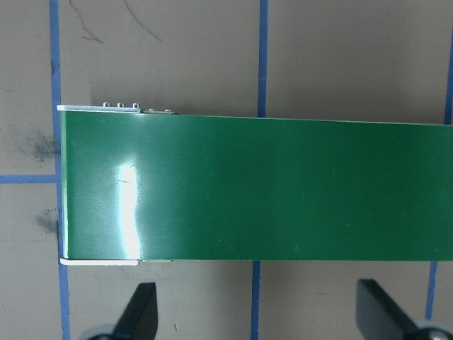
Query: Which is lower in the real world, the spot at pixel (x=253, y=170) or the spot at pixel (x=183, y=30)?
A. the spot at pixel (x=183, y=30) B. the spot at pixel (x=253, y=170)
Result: A.
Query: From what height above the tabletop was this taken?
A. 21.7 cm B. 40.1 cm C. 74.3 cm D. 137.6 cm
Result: B.
